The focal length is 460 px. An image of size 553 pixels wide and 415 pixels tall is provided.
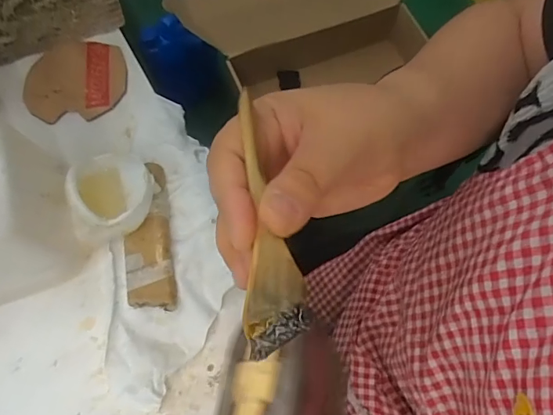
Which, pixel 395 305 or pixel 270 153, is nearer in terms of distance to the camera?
pixel 270 153

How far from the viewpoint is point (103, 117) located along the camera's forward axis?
0.488 m

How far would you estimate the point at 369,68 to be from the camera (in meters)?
0.849

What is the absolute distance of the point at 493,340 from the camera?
0.252 metres

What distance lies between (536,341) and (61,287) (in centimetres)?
38.1

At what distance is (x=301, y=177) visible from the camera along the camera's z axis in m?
0.194

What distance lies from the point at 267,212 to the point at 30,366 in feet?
1.077

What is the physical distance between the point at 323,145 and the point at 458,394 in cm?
19.1

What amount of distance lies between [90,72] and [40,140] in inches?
3.65

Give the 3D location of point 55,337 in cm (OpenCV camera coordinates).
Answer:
(-19.6, 11.5, 40.6)

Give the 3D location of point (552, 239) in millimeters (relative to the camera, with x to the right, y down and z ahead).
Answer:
(140, 16, 233)

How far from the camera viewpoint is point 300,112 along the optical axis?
0.220 m

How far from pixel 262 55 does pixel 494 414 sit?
64.5 centimetres

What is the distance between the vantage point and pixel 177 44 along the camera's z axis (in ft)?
3.539

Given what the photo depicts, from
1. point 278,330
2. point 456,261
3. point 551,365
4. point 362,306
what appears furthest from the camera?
point 362,306

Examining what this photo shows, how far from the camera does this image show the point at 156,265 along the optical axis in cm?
40.8

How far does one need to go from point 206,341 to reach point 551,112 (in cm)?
30.9

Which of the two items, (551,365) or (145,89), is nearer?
(551,365)

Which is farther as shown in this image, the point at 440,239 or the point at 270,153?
the point at 440,239

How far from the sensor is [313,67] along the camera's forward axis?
2.699 ft

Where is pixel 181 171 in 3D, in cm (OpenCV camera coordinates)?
(-9.6, -3.7, 46.3)

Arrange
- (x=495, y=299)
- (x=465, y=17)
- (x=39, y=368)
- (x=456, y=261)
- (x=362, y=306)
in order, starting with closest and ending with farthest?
(x=495, y=299)
(x=456, y=261)
(x=465, y=17)
(x=39, y=368)
(x=362, y=306)

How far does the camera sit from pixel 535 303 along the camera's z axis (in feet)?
0.749
